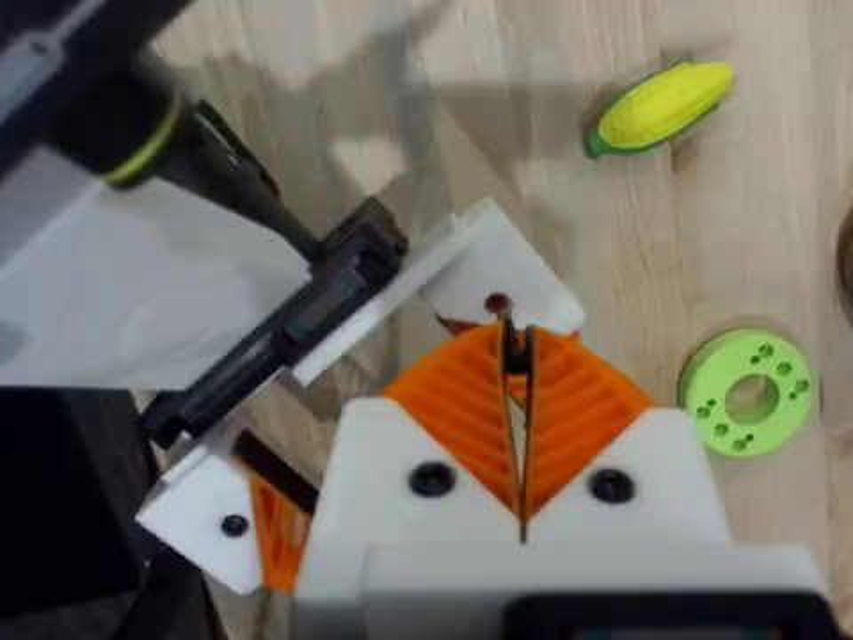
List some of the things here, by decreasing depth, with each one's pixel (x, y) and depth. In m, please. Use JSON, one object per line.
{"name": "green plastic ring", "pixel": [782, 409], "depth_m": 0.435}
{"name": "yellow toy corn", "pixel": [660, 107], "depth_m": 0.359}

